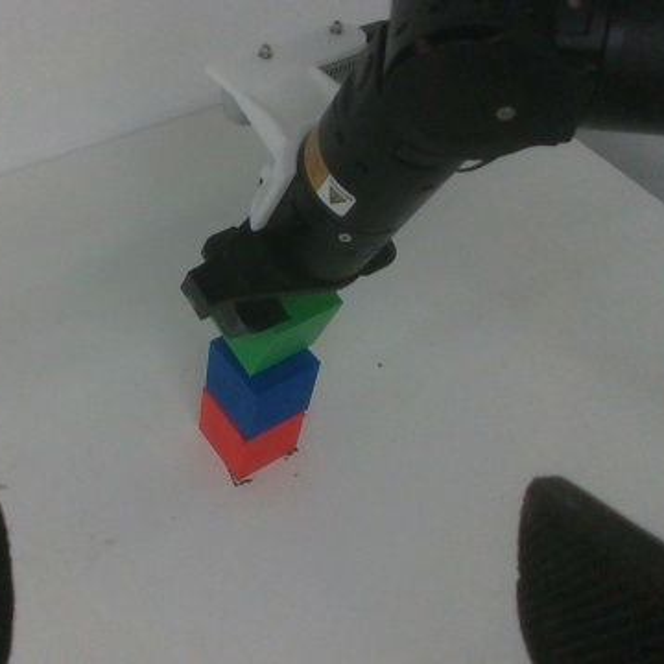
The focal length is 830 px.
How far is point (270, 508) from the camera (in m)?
0.56
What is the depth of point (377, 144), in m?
0.30
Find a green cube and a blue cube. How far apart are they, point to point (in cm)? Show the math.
Green cube: pixel (260, 349), depth ≈ 46.7 cm
Blue cube: pixel (264, 397), depth ≈ 49.9 cm
Offset in the image plane ≈ 3.0 cm
Depth offset = 49.9 - 46.7 = 3.2 cm
Total distance = sqrt(offset in the image plane^2 + depth offset^2) = sqrt(3.0^2 + 3.2^2) = 4.4 cm
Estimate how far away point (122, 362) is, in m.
0.63
